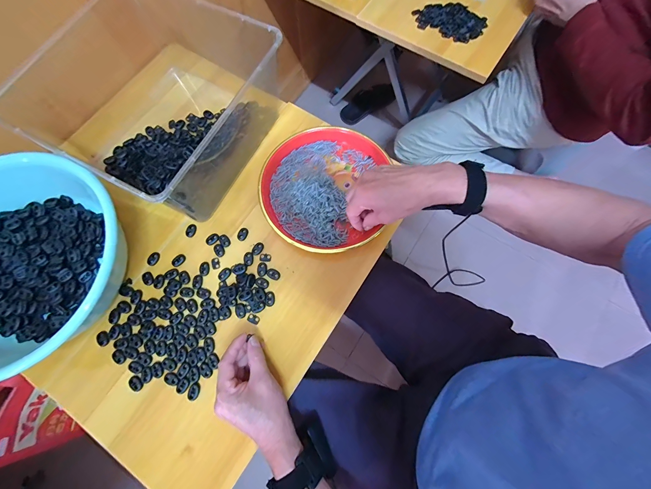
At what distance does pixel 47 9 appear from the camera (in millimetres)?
401

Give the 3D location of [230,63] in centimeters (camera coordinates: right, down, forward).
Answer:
(-21.0, -39.9, 63.6)

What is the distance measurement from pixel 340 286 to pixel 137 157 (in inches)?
15.56

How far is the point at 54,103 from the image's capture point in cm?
45.1

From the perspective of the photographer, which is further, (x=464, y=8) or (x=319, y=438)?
(x=464, y=8)

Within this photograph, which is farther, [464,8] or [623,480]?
[464,8]

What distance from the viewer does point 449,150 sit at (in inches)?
31.53

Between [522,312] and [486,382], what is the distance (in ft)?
2.56

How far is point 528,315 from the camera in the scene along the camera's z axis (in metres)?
0.96

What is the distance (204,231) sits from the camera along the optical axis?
46.3cm

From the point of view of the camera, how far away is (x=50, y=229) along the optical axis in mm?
433

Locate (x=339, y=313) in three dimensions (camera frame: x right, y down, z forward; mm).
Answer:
(20, 104, 433)

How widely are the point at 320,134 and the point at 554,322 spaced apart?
3.181 ft

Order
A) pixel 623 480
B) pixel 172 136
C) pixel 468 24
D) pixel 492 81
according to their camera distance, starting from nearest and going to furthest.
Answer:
1. pixel 623 480
2. pixel 172 136
3. pixel 468 24
4. pixel 492 81

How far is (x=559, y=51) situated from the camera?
0.56 meters

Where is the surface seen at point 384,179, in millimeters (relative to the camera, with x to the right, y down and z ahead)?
(77, -85, 374)

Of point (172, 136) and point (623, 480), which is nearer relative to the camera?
point (623, 480)

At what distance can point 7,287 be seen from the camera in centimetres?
40.6

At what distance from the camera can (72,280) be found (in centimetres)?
42.5

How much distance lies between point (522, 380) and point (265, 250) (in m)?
0.37

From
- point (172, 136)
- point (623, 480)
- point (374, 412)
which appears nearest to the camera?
point (623, 480)

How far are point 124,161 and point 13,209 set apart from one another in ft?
0.55

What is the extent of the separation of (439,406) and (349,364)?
0.46 meters
